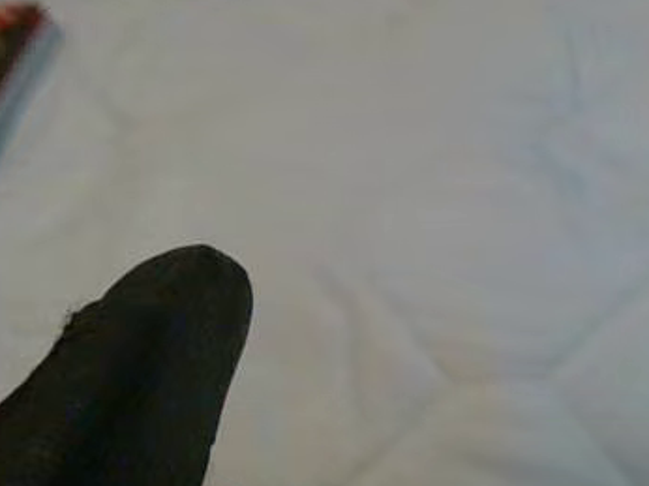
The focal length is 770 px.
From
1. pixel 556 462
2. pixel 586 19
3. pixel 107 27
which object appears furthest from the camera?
pixel 107 27

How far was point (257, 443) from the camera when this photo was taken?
11.62 inches

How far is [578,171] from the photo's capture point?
335mm

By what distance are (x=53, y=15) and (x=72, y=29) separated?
24 mm

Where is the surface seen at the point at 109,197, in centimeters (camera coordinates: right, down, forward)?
(-10.0, -2.1, 38.4)

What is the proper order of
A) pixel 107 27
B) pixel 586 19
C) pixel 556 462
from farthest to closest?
1. pixel 107 27
2. pixel 586 19
3. pixel 556 462

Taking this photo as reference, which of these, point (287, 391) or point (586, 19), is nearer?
point (287, 391)

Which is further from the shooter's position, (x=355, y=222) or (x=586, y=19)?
(x=586, y=19)

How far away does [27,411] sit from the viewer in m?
0.069

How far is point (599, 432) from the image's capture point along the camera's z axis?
0.875 feet

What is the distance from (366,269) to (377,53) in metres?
0.153

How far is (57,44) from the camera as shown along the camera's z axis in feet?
1.604

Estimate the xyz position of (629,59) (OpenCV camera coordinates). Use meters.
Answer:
(0.158, -0.095, 0.381)

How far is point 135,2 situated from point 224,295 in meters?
0.454

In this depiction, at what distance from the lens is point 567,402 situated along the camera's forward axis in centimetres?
27.4

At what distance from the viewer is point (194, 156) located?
15.49 inches

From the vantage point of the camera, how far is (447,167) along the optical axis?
0.354 m

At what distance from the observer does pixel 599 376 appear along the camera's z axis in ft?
0.902

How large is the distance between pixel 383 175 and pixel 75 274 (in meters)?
0.142

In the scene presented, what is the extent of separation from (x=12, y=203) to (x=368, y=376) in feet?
0.668

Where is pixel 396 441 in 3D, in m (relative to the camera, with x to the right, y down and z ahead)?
(0.027, 0.073, 0.283)

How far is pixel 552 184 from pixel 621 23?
13.1cm

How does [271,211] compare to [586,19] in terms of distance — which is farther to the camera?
[586,19]
